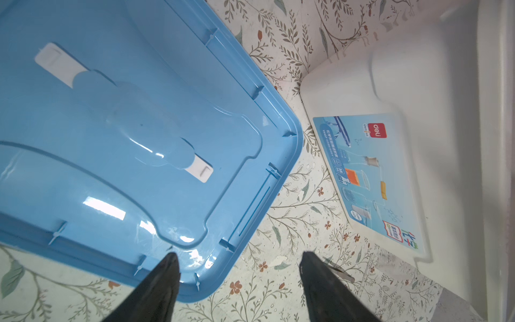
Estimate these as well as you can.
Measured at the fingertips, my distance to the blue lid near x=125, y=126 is 6.0 inches.
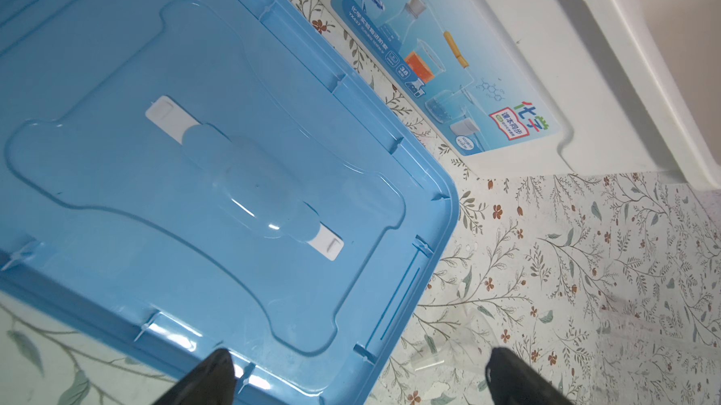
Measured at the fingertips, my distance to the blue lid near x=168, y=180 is 6.9 inches.
